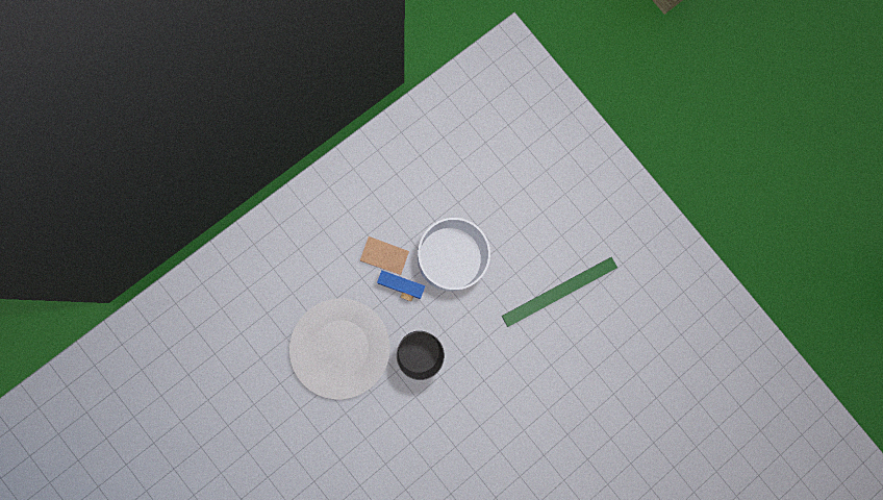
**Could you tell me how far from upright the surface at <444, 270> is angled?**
About 90°

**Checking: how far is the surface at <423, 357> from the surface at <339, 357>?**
About 0.132 meters

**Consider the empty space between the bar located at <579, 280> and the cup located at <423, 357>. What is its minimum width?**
About 0.112 meters

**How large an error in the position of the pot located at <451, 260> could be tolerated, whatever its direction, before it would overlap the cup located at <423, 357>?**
About 0.069 meters

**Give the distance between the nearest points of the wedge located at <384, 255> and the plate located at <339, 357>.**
About 0.063 meters

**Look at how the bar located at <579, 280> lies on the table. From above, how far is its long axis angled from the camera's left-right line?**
About 28°

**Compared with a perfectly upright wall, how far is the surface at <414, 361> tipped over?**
About 90°

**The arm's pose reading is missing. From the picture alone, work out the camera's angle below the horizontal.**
About 83°

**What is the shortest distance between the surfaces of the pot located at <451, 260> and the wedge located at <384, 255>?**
About 0.014 meters

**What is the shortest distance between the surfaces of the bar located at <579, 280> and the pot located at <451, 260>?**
About 0.072 meters

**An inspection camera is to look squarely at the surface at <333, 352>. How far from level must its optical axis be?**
About 90°

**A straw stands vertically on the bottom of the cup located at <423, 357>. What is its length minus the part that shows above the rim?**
About 0.088 meters

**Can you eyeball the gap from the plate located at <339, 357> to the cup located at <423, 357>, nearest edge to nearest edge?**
About 0.012 meters

